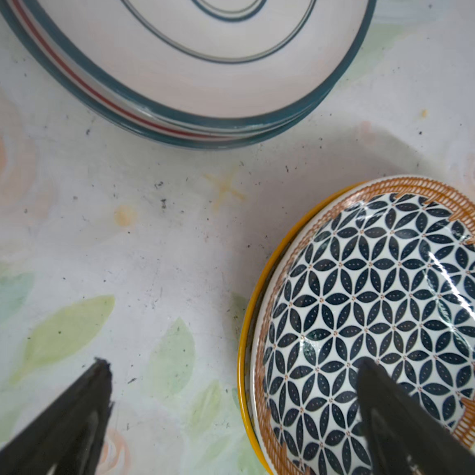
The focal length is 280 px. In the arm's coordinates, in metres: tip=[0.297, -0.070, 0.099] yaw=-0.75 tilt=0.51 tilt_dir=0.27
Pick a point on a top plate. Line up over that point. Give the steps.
Top plate: at (225, 54)
Where the gripper would land: (193, 298)
Offset right in the picture ≈ 0.010 m
Offset up in the picture ≈ 0.127 m
Picture right, in the arm's axes = (cos(yaw), sin(yaw)) = (cos(-0.75), sin(-0.75)) = (0.732, -0.682)
Picture up, in the arm's axes = (-sin(yaw), cos(yaw)) = (0.682, 0.732)
Move = offset right × picture right + offset up × picture up = 0.010 × (0.732, -0.682) + 0.127 × (0.682, 0.732) = (0.094, 0.086) m
New position = tip + move = (0.297, -0.070) + (0.094, 0.086) = (0.391, 0.016) m
Distance to move = √(0.094² + 0.086²) = 0.127 m
Lined up already (within 0.02 m)? 0.127 ≥ 0.02, so no
